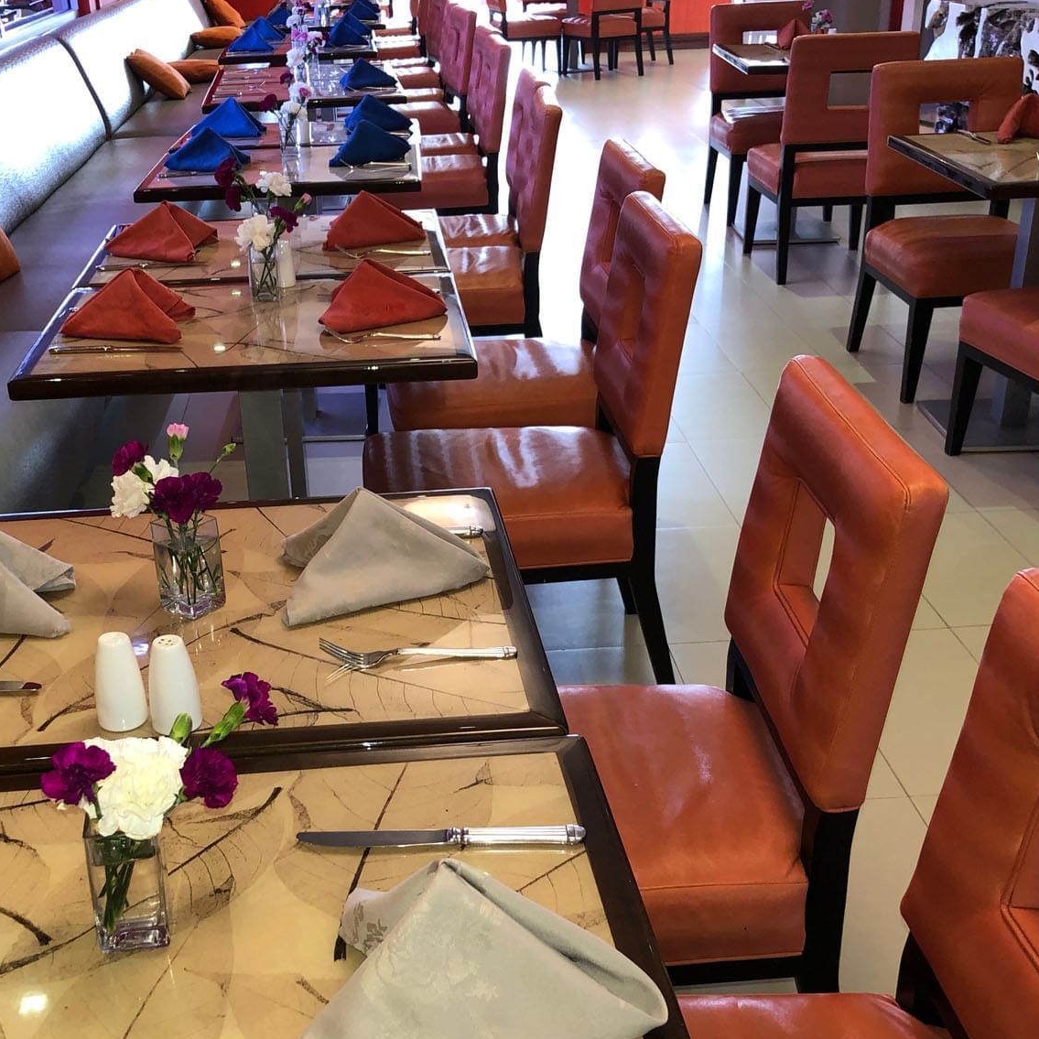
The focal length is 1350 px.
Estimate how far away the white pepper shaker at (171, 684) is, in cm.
123.7
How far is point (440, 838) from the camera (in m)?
1.13
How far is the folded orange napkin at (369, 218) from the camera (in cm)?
287.9
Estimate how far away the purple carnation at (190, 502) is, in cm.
139.7
